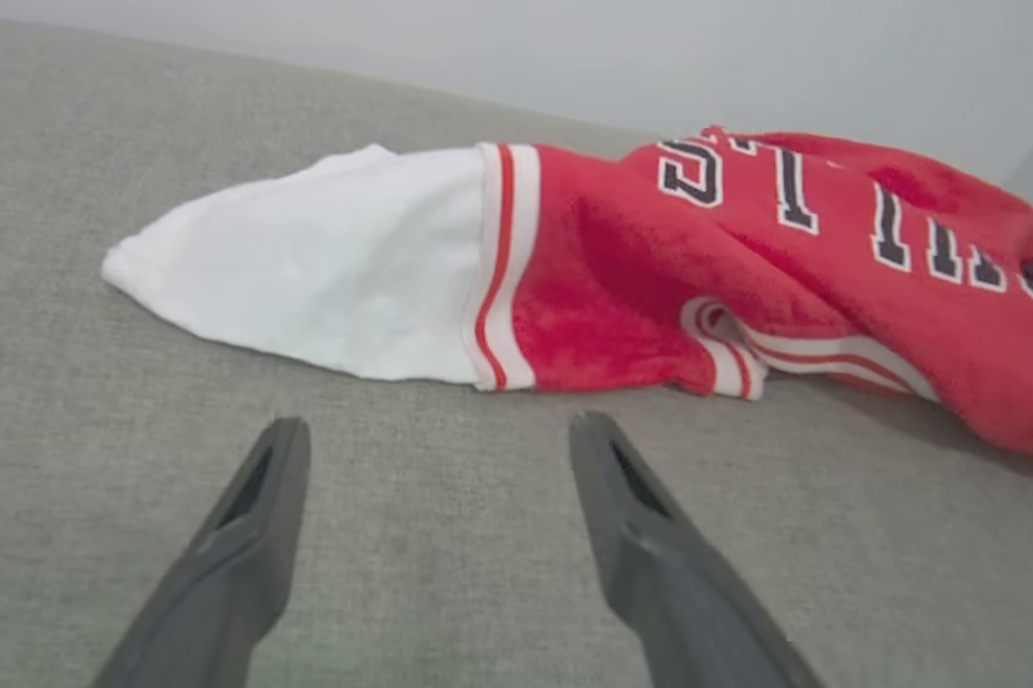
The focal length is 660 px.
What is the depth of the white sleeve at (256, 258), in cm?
20.9
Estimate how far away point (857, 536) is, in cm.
20.2
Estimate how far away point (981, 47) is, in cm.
54.2
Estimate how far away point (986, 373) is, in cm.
20.5
